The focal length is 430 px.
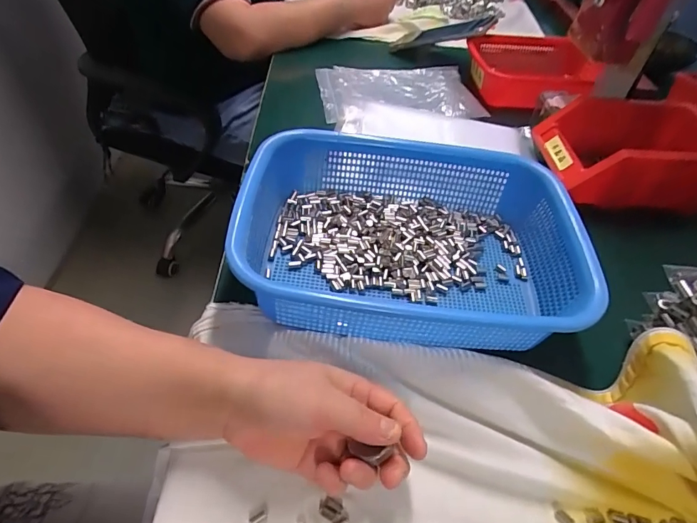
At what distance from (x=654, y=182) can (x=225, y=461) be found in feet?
1.643

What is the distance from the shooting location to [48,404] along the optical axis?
25.8 cm

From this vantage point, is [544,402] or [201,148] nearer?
[544,402]

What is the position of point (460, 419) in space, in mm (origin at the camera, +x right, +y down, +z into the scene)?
(81, 113, 309)

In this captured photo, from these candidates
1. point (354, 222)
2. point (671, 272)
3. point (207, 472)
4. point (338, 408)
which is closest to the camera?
point (338, 408)

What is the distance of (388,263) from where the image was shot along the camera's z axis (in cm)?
39.8

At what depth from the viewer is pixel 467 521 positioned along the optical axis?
0.914 feet

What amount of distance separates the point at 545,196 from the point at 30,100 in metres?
1.117

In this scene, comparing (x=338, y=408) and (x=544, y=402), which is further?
(x=544, y=402)

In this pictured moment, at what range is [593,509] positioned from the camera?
0.948ft

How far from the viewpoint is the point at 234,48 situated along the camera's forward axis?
2.366 feet

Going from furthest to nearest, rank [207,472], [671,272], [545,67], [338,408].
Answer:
[545,67]
[671,272]
[207,472]
[338,408]

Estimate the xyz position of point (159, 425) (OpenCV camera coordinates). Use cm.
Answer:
(-11.9, 10.3, 27.0)

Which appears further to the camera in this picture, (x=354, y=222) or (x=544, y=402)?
(x=354, y=222)

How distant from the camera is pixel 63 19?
2.730 feet

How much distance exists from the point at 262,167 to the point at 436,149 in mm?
172

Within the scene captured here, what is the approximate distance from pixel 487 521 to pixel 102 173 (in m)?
1.187

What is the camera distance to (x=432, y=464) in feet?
0.981

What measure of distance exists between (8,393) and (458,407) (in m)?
0.289

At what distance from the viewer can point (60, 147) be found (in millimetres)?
1056

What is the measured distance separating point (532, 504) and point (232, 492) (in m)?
0.199

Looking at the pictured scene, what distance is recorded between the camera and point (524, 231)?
0.438 meters

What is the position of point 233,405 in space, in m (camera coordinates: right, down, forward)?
(-0.069, 0.086, 0.258)
